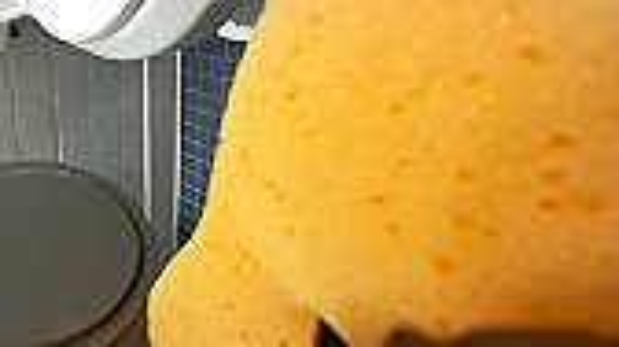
### Now determine: the glossy white ceramic toilet near (119, 23) or the point at (101, 323), which is farther from the camera? Answer in JSON.
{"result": "glossy white ceramic toilet near (119, 23)"}

### Tell me how far into the scene the point at (204, 31) sits, measured from the camera. [centimetres] Answer in JSON.
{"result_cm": 38.6}

### Is the point at (27, 323) less than 10 centimetres away from where the picture was taken? Answer in JSON.
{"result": false}

### What's the camera depth reading for the point at (167, 171)? [centimetres] Answer in JSON.
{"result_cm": 106.6}

### Give me the range from the camera to the point at (31, 94). [centimetres] Answer in JSON.
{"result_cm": 75.1}

### Depth reading at the point at (108, 164)? [centimetres] Answer in JSON.
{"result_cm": 93.4}

### I want to know how far the glossy white ceramic toilet near (119, 23) is from the point at (167, 171). [centimetres] Answer in JSON.
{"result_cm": 78.2}

